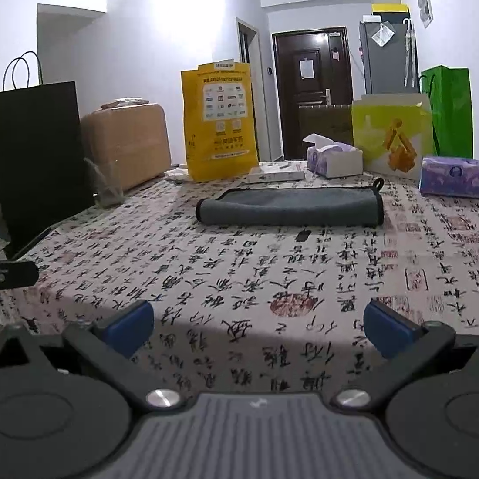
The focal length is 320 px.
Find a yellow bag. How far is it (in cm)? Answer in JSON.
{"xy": [219, 112], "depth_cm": 78.2}
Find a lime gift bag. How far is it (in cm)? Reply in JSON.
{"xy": [390, 124], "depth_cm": 69.0}
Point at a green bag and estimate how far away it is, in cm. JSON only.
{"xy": [446, 86], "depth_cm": 61.8}
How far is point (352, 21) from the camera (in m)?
4.140
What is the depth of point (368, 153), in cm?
77.7
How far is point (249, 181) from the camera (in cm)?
77.3
